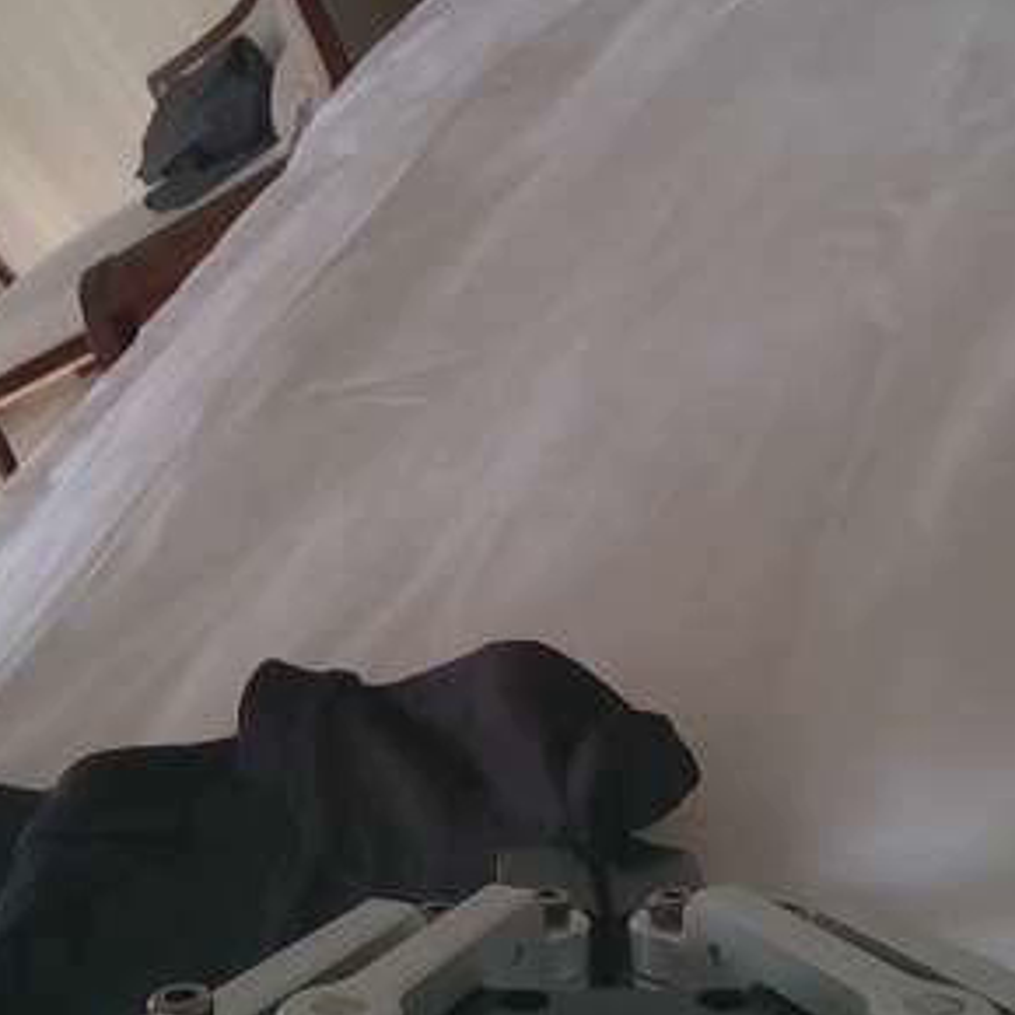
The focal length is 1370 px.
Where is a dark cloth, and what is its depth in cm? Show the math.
Location: (208, 127)
Opposite edges: (137, 172), (270, 80)
Size in the image = sqrt((270 - 137)^2 + (172 - 80)^2) = 162 px
Real size ≈ 39.2 cm
Depth = focal length * real size / size in the image = 1370 * 39.2 / 162 = 331.5 cm
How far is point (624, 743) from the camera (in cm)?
23.8
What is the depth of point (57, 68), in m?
3.796
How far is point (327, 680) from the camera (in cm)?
32.4
